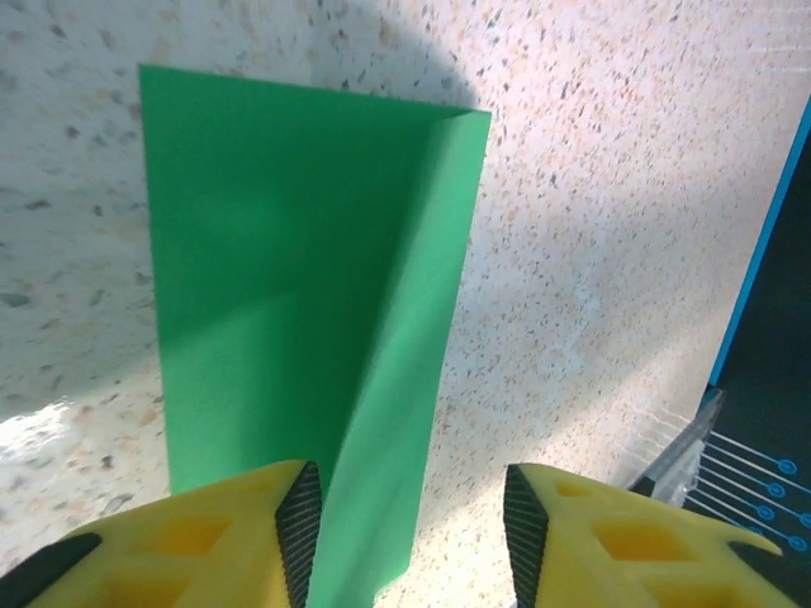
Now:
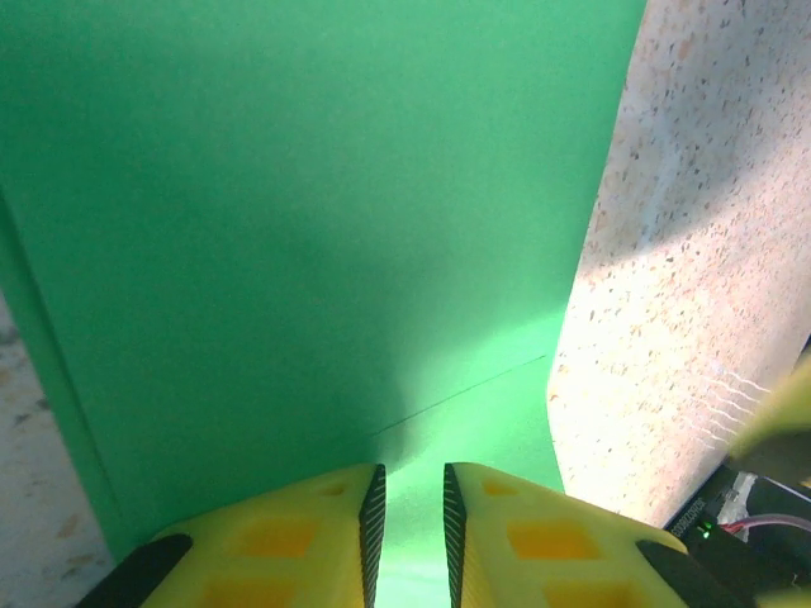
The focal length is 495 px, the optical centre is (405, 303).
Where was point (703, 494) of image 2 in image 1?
hidden
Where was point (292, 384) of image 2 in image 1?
[275, 418]
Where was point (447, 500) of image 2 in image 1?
on the gripper
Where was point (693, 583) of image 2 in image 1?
on the gripper
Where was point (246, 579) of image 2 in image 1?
on the gripper
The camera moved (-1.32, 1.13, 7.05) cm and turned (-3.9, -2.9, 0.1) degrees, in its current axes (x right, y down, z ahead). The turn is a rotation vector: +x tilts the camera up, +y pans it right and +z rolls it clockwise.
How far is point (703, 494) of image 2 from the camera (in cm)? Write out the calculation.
Same point in image 1: hidden, so can't triangulate
Estimated depth ≈ 36.7 cm
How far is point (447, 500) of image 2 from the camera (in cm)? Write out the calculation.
Same point in image 1: it moves with the camera, so can't triangulate
Estimated depth ≈ 8.8 cm
